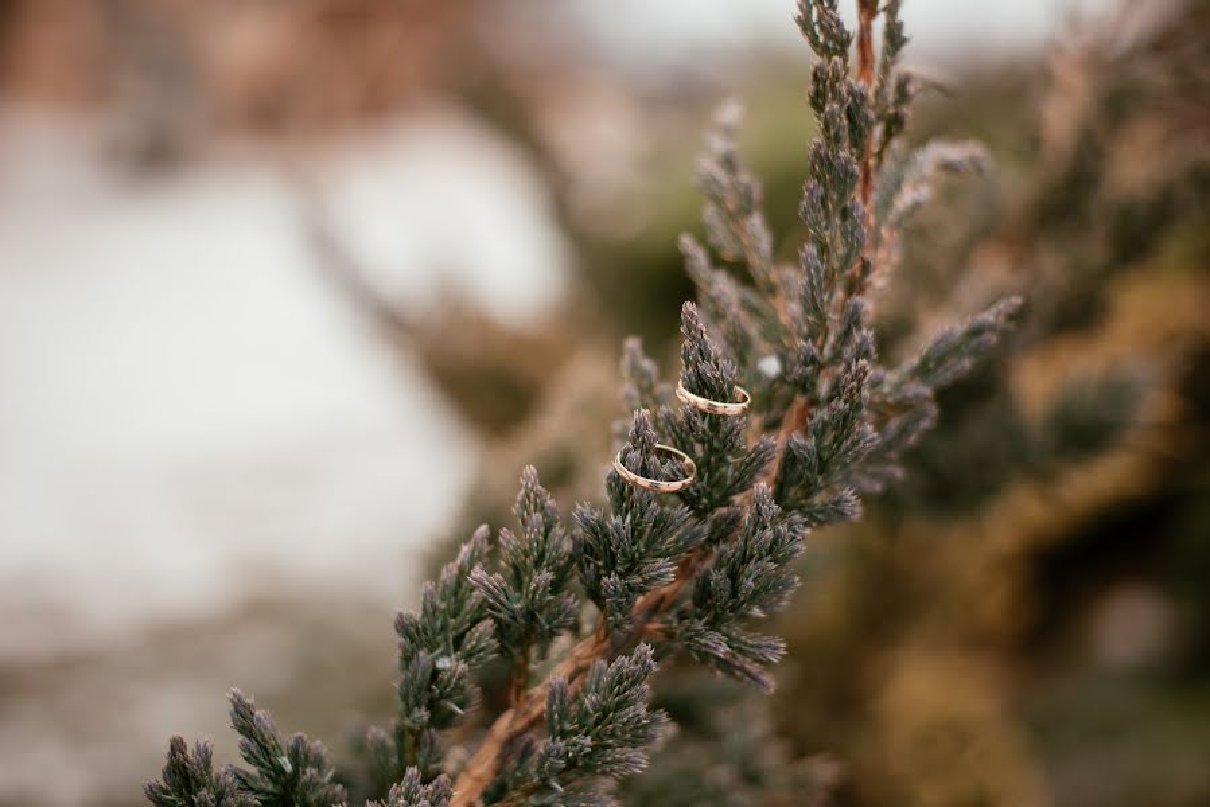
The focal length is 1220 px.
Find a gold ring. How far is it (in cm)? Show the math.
Pixel: (658, 482)
Endpoints: (618, 472), (696, 472)
Size in the image = 696 - 618 = 78 px
True size: about 2.0 cm
Distance = focal length * true size / size in the image = 1220 * 2.0 / 78 = 31.3 cm
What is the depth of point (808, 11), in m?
0.33
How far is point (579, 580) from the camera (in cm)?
34.6
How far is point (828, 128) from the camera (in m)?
0.33
